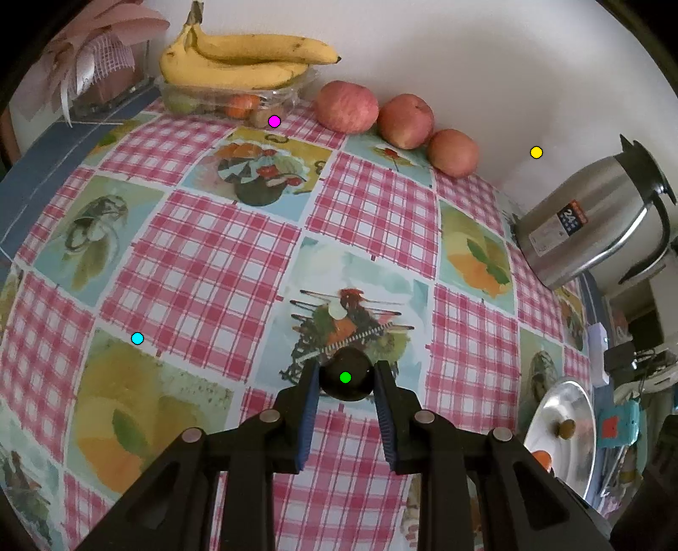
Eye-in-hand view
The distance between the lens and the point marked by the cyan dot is 13 cm.
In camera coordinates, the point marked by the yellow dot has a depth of 28 cm.
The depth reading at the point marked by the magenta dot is 24 cm.
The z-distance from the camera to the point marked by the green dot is 11 cm.
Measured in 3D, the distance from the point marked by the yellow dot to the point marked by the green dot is 44 cm.
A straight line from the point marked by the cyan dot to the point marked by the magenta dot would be 26 cm long.
